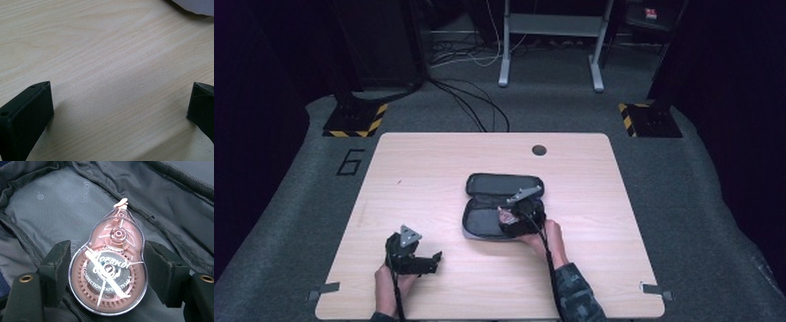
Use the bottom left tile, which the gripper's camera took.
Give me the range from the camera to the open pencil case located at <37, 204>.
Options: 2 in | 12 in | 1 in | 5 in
5 in
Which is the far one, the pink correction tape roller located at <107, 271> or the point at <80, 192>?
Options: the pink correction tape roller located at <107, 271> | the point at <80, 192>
the point at <80, 192>
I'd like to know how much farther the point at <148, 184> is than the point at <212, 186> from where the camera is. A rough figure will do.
1 in
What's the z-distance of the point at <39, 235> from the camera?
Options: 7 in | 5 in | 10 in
5 in
